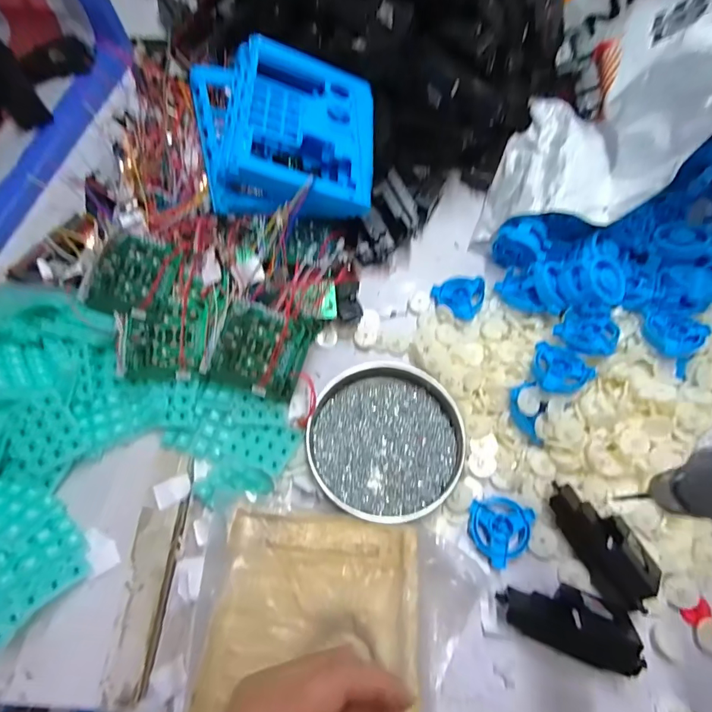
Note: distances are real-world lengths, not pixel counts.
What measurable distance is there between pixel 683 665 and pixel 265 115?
1.830 feet

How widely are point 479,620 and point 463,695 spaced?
0.166ft

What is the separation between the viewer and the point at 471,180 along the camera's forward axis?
0.511 m

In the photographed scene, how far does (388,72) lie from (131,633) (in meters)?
0.569

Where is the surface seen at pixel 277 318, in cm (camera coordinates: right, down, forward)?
(-6.8, -3.2, 36.5)

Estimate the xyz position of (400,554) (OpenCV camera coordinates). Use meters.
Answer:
(0.035, 0.153, 0.321)

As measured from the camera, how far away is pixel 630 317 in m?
0.400

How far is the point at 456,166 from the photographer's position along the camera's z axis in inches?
20.06

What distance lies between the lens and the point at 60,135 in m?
0.522

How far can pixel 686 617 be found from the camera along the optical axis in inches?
13.05

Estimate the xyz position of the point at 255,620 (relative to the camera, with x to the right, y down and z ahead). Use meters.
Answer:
(-0.073, 0.193, 0.304)

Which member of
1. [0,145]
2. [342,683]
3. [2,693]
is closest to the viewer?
[342,683]

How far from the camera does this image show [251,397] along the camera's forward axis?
0.378 metres

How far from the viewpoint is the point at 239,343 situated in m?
0.364

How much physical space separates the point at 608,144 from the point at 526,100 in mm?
109

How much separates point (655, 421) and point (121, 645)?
1.537 ft

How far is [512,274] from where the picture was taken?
1.443 ft

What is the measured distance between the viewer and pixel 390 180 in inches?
18.05

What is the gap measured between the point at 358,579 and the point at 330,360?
0.648ft

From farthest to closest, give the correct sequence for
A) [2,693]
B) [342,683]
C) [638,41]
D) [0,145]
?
[0,145], [638,41], [2,693], [342,683]

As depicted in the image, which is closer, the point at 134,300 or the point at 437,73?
the point at 134,300

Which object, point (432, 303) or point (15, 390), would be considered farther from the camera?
point (432, 303)

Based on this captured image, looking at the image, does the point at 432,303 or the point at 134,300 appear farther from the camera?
the point at 432,303
